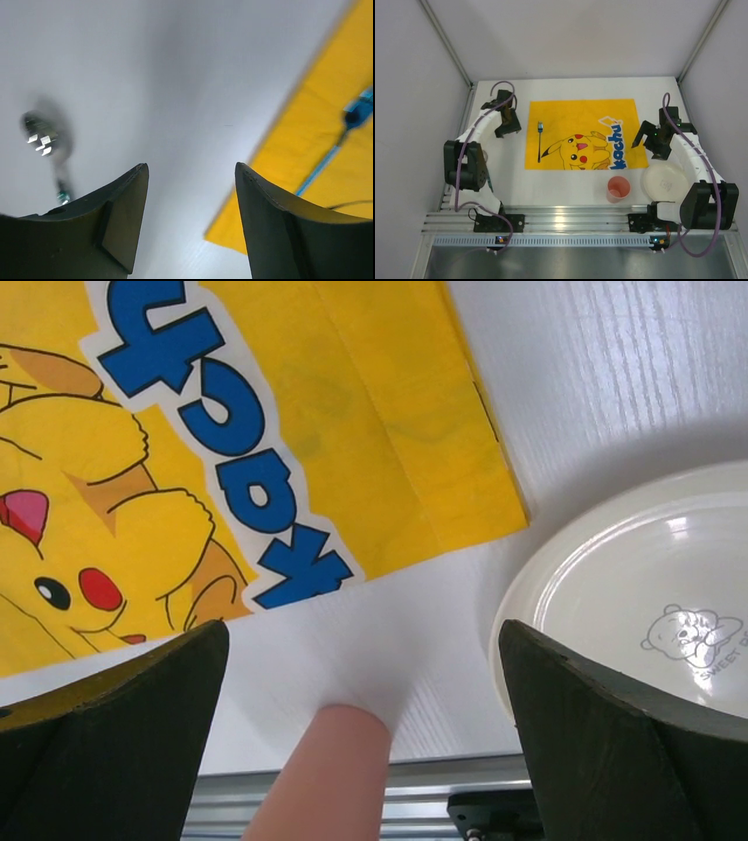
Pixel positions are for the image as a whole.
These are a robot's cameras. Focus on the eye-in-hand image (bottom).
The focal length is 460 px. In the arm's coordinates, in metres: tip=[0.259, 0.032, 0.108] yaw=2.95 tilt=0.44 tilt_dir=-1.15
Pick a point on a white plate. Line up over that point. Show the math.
White plate: at (654, 609)
Where the gripper would land: (415, 514)
Error right in the picture ≈ 0.120 m
Error up in the picture ≈ -0.035 m
Picture right, in the arm's axes = (cos(yaw), sin(yaw)) = (cos(2.95), sin(2.95)) = (-0.982, 0.190)
Picture up, in the arm's axes = (-sin(yaw), cos(yaw)) = (-0.190, -0.982)
Move = error right × picture right + error up × picture up = 0.120 × (-0.982, 0.190) + (-0.035) × (-0.190, -0.982) = (-0.111, 0.057) m
Goal = tip + move = (0.259, 0.032) + (-0.111, 0.057) = (0.148, 0.089) m
Distance to move = √((-0.111)² + 0.057²) = 0.125 m
Lined up before moving (within 0.02 m)? 0.125 ≥ 0.02, so no
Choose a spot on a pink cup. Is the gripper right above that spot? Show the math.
Pink cup: at (329, 772)
Where the gripper would land: (415, 514)
Error right in the picture ≈ -0.036 m
Error up in the picture ≈ -0.154 m
Picture right, in the arm's axes = (cos(yaw), sin(yaw)) = (cos(2.95), sin(2.95)) = (-0.982, 0.190)
Picture up, in the arm's axes = (-sin(yaw), cos(yaw)) = (-0.190, -0.982)
Move = error right × picture right + error up × picture up = -0.036 × (-0.982, 0.190) + (-0.154) × (-0.190, -0.982) = (0.065, 0.144) m
Goal = tip + move = (0.259, 0.032) + (0.065, 0.144) = (0.324, 0.176) m
Distance to move = √(0.065² + 0.144²) = 0.158 m
Lined up (within 0.02 m)? 0.158 ≥ 0.02, so no
